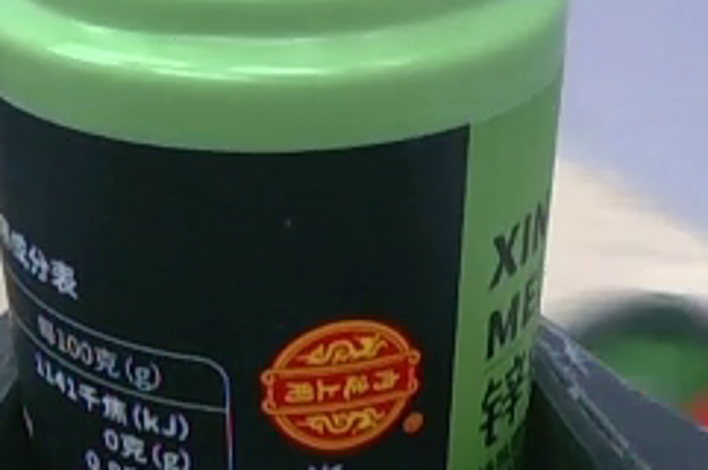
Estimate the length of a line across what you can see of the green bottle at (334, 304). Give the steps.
Actual size: about 4.5 cm
Endpoints: (10, 304), (536, 304)
Size in the image = 536 - 10 = 526 px
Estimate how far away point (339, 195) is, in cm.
8.4
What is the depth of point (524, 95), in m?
0.089
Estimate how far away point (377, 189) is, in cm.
8.4
